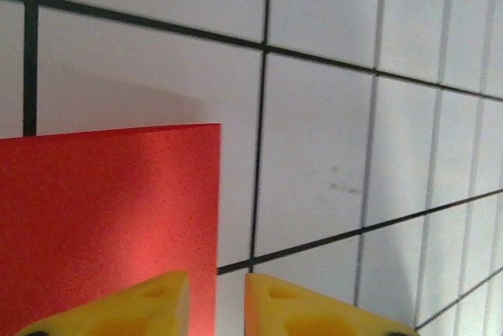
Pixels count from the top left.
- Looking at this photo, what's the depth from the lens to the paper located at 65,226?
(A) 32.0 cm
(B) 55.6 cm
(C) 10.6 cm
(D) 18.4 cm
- C
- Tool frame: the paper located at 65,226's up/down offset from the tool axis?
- 0.7 cm up
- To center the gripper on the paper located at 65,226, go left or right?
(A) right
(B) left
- B
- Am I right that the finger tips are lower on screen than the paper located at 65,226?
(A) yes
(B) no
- A
